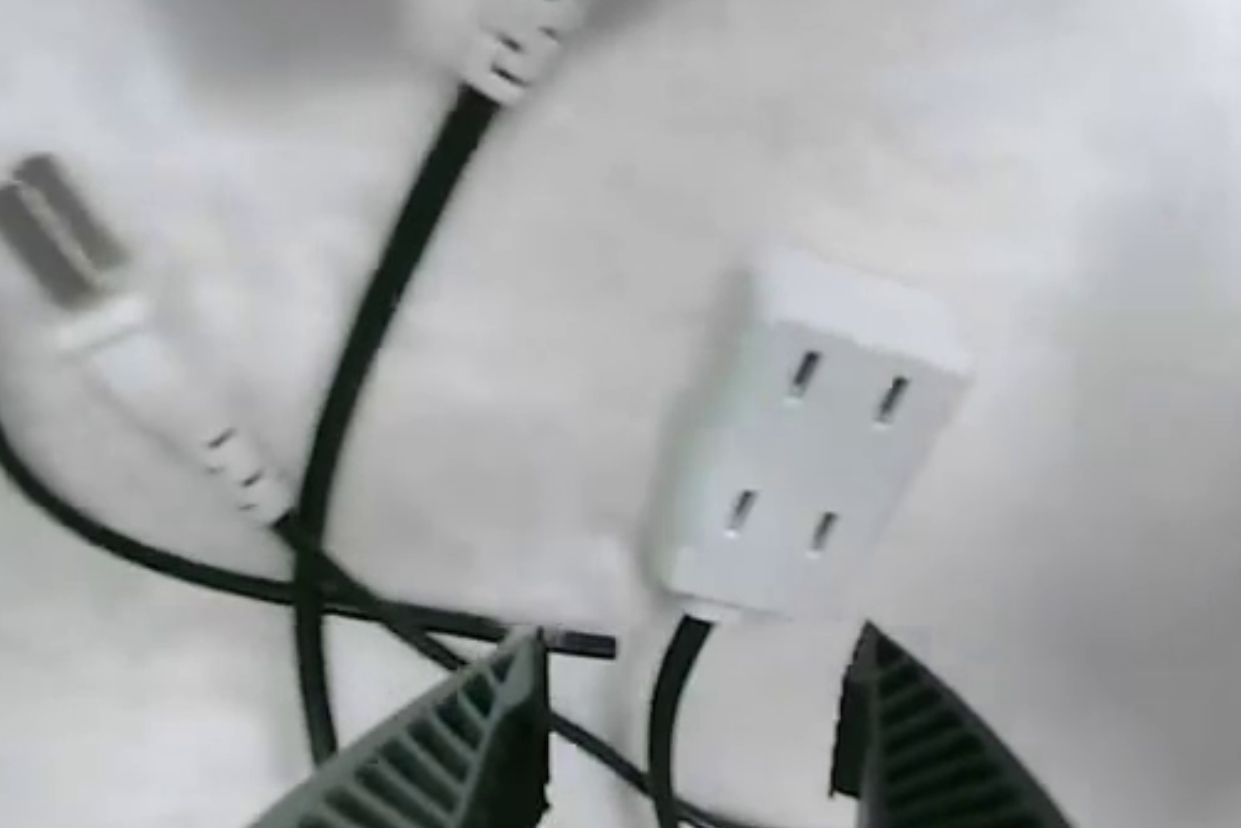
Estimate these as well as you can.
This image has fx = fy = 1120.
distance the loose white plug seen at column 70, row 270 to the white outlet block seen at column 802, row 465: 97 mm.
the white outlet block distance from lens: 154 mm.
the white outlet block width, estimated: 34 mm.
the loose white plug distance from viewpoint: 138 mm.
